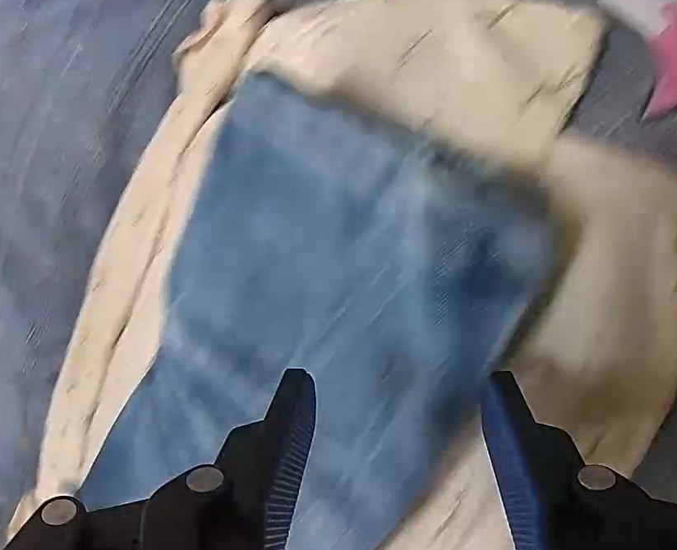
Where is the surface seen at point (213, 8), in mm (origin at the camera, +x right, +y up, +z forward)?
(-124, 248, 425)

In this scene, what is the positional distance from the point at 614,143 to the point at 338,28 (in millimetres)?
163

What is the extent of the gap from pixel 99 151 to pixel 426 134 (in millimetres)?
446

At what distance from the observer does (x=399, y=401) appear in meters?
0.155

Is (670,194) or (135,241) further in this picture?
(135,241)

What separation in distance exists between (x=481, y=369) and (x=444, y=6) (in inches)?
5.64

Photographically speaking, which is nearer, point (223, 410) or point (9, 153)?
point (223, 410)

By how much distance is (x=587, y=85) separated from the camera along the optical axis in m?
0.140

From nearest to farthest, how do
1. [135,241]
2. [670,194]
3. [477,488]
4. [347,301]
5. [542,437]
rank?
1. [542,437]
2. [670,194]
3. [477,488]
4. [347,301]
5. [135,241]

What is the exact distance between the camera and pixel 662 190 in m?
0.120

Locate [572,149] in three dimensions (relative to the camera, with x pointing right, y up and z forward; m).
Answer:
(0.069, 0.037, 0.137)

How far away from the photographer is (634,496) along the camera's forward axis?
6.7 centimetres

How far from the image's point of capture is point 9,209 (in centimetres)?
51.4

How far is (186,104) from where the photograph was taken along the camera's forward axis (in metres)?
0.395

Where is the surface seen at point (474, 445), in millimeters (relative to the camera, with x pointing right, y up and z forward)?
(40, -52, 145)

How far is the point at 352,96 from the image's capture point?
21.3 cm

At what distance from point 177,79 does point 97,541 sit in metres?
0.484

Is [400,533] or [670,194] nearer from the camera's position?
[670,194]

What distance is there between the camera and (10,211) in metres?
0.515

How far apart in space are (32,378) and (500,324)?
65.5 cm

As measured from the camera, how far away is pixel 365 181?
0.175 meters

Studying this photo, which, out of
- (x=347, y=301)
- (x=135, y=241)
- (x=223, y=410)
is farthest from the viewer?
(x=135, y=241)

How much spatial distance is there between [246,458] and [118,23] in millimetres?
504
